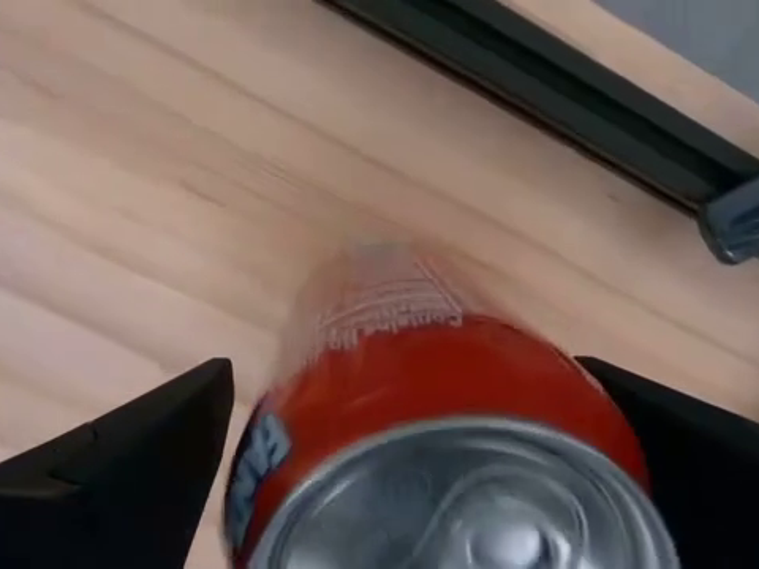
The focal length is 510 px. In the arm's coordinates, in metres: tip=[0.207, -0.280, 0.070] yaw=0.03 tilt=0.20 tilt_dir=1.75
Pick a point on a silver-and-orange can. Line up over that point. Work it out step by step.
Silver-and-orange can: pixel (441, 452)
Spot straight below the gripper: (408, 374)
Error right in the picture ≈ 0.001 m
Error up in the picture ≈ 0.006 m (measured parallel to the ground, though from here the point appears below the landing spot)
Picture right, in the arm's axes = (cos(yaw), sin(yaw)) = (cos(0.03), sin(0.03)) = (1.000, 0.030)
Picture up, in the arm's axes = (-sin(yaw), cos(yaw)) = (-0.030, 1.000)
Move = error right × picture right + error up × picture up = 0.001 × (1.000, 0.030) + 0.006 × (-0.030, 1.000) = (0.001, 0.006) m
Goal = tip + move = (0.207, -0.280) + (0.001, 0.006) = (0.208, -0.274) m
Length of the move = √(0.001² + 0.006²) = 0.006 m
Lined up before the move (within 0.02 m)? 0.006 < 0.02, so yes
